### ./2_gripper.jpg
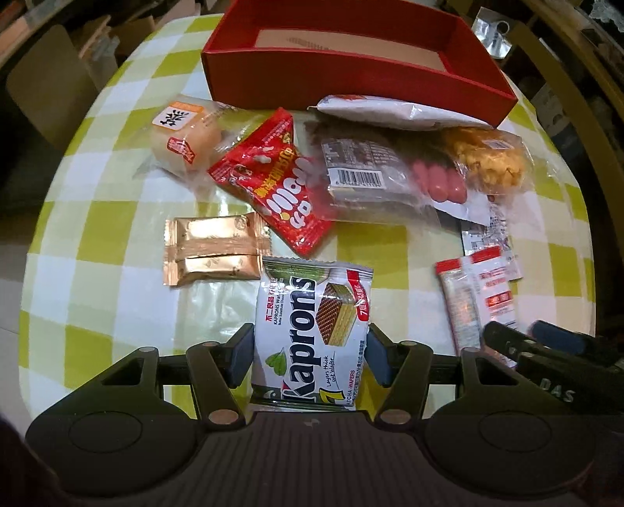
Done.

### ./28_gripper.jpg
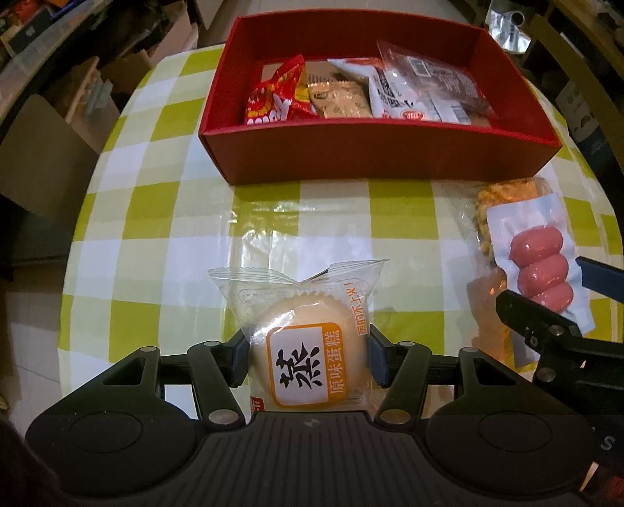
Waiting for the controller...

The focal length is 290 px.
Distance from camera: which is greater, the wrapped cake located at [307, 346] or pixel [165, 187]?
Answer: pixel [165, 187]
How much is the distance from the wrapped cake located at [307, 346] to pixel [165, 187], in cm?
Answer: 21.1
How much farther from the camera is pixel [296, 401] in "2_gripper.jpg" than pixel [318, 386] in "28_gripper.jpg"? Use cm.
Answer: 2.5
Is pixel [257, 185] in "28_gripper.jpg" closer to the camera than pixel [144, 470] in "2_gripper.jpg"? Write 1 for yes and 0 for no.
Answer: 0
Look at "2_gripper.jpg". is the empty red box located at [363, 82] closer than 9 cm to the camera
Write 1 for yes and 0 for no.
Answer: 0
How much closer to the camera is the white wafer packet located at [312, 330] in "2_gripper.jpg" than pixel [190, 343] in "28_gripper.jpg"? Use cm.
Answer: 6.4
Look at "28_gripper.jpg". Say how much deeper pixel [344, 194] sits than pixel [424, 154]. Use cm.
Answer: 3.3
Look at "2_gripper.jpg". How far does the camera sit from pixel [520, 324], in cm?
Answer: 20.3
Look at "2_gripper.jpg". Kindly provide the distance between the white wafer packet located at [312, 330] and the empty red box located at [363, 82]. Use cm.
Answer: 20.3
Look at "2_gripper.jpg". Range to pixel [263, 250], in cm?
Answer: 20.3
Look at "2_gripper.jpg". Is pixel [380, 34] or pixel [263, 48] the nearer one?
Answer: pixel [263, 48]
